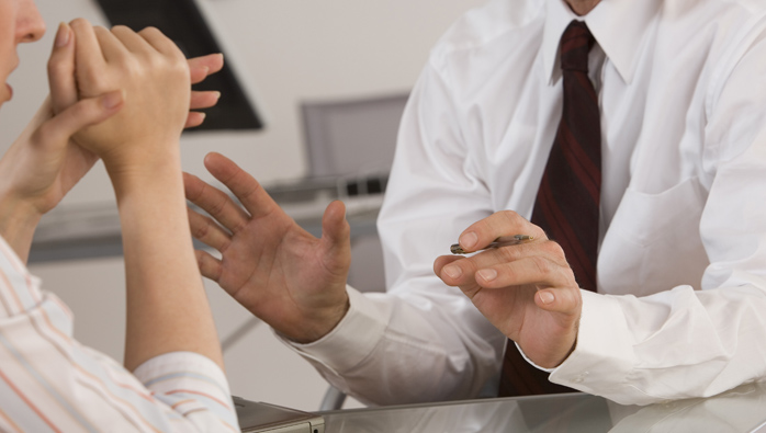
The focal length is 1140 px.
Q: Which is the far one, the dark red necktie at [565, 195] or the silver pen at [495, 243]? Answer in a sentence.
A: The dark red necktie is more distant.
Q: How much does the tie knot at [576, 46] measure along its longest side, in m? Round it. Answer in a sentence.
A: I make the tie knot at [576, 46] about 0.06 m.
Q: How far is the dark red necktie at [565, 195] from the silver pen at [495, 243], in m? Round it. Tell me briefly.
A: 0.31 m or so.
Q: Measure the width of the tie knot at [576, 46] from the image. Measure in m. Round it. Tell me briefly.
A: 0.04 m
